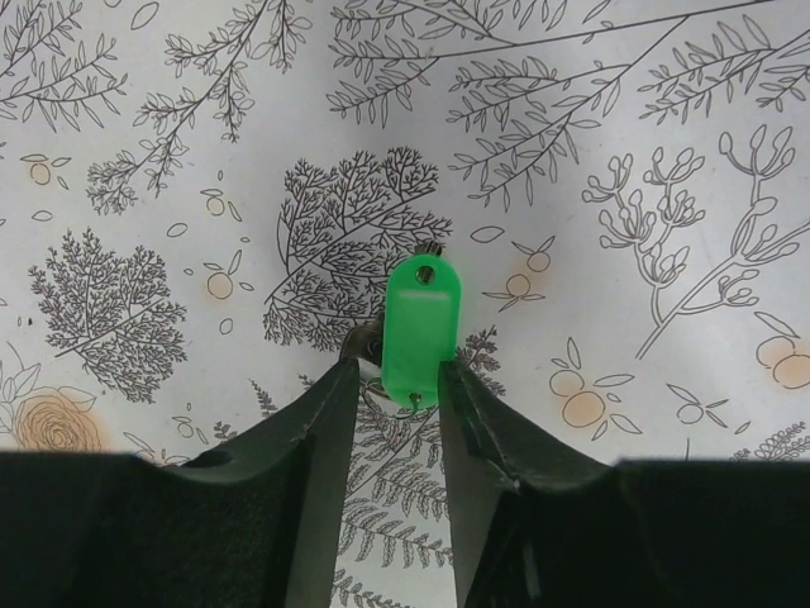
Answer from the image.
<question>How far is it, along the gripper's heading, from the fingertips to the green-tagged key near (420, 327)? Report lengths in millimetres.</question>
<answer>roughly 7 mm</answer>
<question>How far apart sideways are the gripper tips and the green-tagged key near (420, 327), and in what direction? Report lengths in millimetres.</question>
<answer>right 8 mm</answer>
